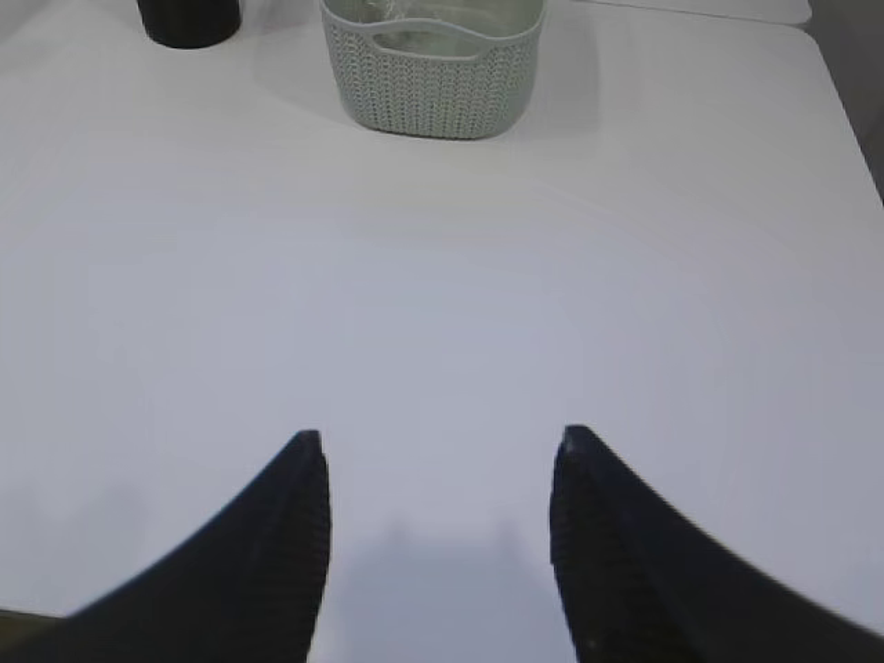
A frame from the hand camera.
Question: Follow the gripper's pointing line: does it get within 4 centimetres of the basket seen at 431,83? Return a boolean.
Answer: True

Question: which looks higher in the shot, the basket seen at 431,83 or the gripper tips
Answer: The basket seen at 431,83

